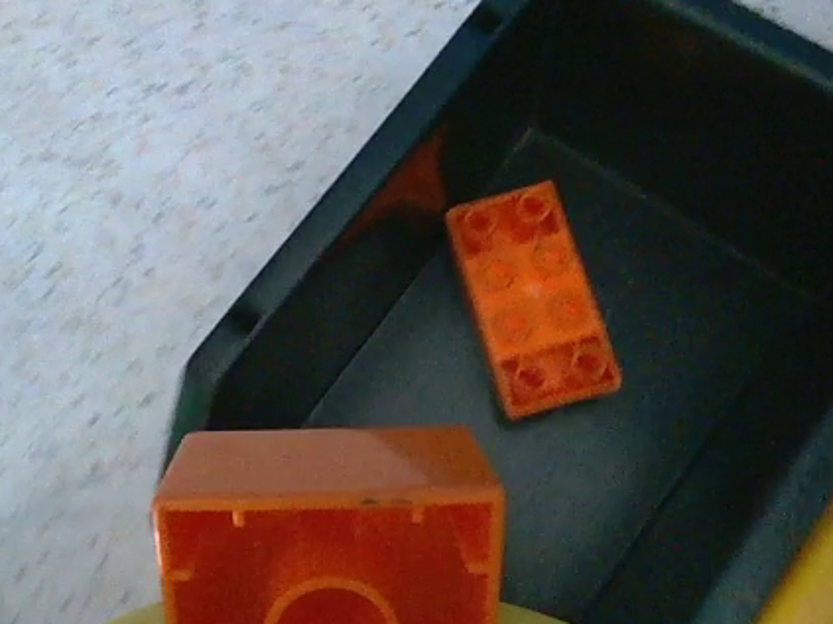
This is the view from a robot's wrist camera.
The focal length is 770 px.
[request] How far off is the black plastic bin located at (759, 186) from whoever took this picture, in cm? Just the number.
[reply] 20.2
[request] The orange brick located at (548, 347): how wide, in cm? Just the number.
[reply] 3.3
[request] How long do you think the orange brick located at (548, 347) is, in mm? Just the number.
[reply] 64
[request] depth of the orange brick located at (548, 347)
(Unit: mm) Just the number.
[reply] 215
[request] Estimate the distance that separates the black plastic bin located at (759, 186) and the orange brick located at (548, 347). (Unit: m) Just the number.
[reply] 0.069
